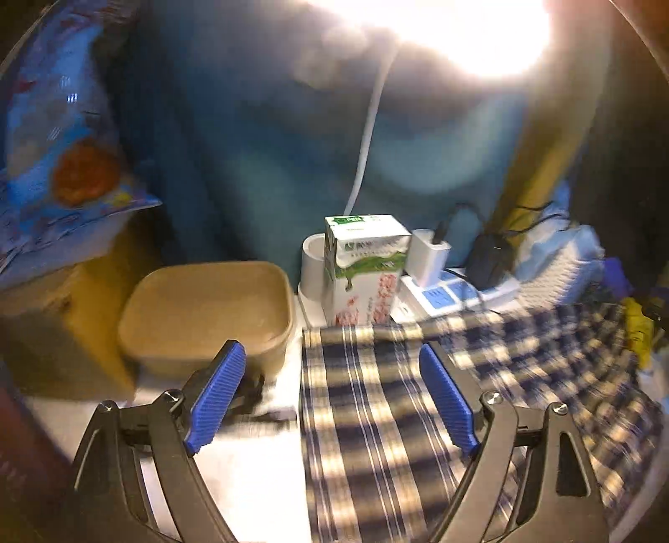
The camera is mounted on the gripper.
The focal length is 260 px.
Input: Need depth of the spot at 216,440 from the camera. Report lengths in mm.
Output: approximately 161 millimetres
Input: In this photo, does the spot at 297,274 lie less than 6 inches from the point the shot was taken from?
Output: no
